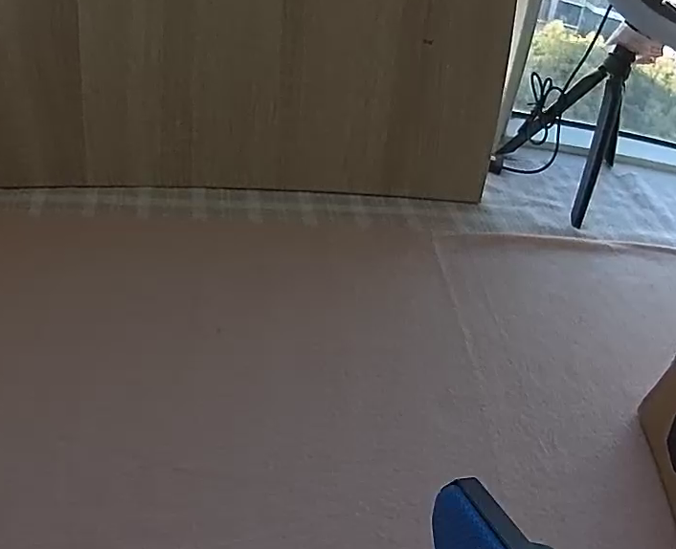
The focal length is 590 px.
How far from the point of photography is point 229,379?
37.5 centimetres

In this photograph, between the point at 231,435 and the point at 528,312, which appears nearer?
the point at 231,435

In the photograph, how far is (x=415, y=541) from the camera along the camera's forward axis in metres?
0.316

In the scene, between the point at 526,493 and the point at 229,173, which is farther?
the point at 229,173

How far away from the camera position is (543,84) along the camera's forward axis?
2.013 ft

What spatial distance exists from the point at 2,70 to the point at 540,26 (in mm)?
565

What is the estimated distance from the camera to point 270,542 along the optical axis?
30.0 centimetres

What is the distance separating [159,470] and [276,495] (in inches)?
2.76

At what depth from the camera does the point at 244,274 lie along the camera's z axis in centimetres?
45.2

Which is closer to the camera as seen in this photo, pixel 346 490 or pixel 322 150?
pixel 346 490

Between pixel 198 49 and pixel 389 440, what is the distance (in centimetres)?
34.0

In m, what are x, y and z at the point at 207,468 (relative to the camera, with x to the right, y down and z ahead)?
(-0.073, 0.114, 0.325)

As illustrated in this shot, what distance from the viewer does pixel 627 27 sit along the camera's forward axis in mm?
525

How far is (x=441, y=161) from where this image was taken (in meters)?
0.554

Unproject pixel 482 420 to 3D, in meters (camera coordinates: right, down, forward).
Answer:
(0.102, 0.097, 0.389)

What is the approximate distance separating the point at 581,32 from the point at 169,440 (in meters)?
0.610

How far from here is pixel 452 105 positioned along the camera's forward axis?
20.73 inches

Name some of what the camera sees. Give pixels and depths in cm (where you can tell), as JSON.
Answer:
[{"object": "box", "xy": [667, 417]}, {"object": "tripod", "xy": [614, 69], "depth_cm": 55.9}]
